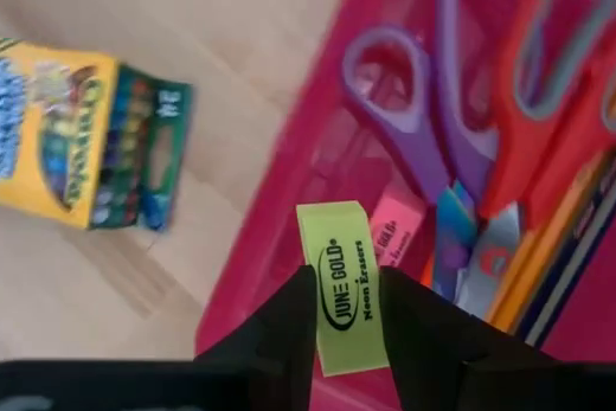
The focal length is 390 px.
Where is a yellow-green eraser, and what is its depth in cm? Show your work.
Location: (337, 278)
Endpoints: (332, 203), (356, 372)
Apparent size = √((356 − 332)² + (372 − 203)²) = 171 px
True size ≈ 4.6 cm
Distance from the camera = focal length × true size ÷ apparent size = 390 × 4.6 ÷ 171 = 10.5 cm
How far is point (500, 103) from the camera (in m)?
0.13
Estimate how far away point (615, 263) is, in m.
0.14
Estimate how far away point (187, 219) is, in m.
0.18
